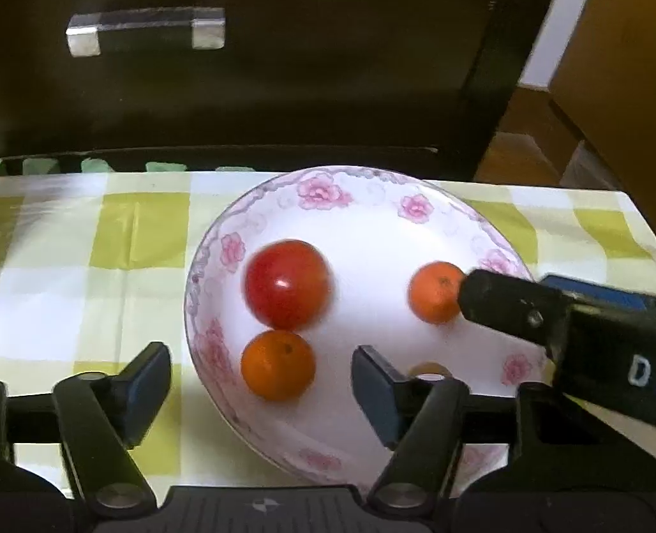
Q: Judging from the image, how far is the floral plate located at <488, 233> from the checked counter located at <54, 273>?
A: About 9.8 in.
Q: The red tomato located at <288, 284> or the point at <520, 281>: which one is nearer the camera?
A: The point at <520, 281>.
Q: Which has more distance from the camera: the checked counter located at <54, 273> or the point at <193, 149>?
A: The point at <193, 149>.
